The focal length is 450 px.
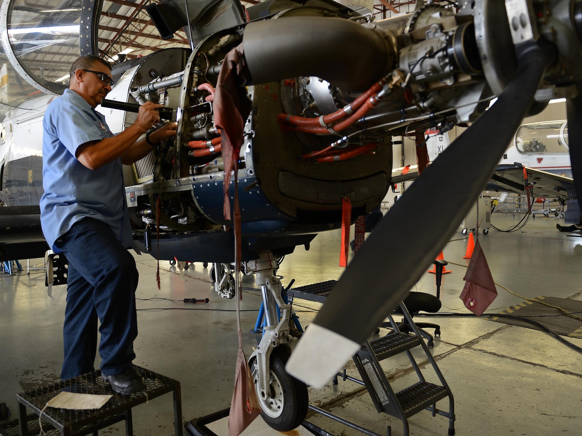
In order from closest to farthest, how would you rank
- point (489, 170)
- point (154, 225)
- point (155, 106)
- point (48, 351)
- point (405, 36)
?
1. point (489, 170)
2. point (405, 36)
3. point (155, 106)
4. point (154, 225)
5. point (48, 351)

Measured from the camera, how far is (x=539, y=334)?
455 cm

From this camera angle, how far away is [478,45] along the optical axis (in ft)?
4.66

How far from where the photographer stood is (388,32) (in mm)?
1694

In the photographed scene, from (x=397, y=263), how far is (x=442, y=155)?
405mm

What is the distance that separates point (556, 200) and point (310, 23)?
15.7 metres

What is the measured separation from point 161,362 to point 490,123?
11.3ft

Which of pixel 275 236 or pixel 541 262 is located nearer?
pixel 275 236

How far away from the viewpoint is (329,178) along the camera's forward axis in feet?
7.90

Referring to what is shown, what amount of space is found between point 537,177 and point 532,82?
8.82m

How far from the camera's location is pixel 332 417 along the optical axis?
2850 mm

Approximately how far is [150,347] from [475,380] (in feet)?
9.47

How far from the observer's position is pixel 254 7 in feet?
8.49

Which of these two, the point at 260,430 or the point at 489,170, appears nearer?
the point at 489,170

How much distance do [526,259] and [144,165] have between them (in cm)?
793

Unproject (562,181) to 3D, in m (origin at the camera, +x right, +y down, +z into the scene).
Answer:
(5.15, -0.69, 8.81)

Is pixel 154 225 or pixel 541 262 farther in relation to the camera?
pixel 541 262

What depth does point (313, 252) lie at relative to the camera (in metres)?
10.6

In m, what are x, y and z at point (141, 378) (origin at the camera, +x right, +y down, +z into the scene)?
(-0.70, 0.75, 2.08)

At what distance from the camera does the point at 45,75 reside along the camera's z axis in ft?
11.3

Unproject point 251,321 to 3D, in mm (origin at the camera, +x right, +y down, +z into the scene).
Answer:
(-465, 1219, 5300)

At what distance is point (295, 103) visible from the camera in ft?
7.28

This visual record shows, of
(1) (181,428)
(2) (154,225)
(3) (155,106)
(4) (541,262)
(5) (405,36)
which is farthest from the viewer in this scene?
(4) (541,262)
